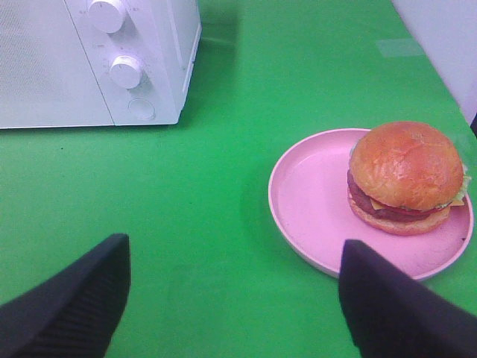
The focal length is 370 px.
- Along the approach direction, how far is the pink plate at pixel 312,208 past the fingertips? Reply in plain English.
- The gripper's remaining advance to be level with the pink plate at pixel 312,208 is 27.0 cm.
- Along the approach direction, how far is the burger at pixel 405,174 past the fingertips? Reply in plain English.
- The gripper's remaining advance to be level with the burger at pixel 405,174 is 19.9 cm.
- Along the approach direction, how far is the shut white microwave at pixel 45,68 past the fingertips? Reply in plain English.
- The gripper's remaining advance to be level with the shut white microwave at pixel 45,68 is 37.8 cm.
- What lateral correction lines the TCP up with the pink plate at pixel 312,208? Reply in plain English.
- The off-center distance of the pink plate at pixel 312,208 from the gripper centerline is 8.8 cm to the right.
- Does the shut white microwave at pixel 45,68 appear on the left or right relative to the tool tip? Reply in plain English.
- In this image, the shut white microwave at pixel 45,68 sits on the gripper's left.
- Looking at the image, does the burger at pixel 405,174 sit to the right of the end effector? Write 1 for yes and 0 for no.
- 1
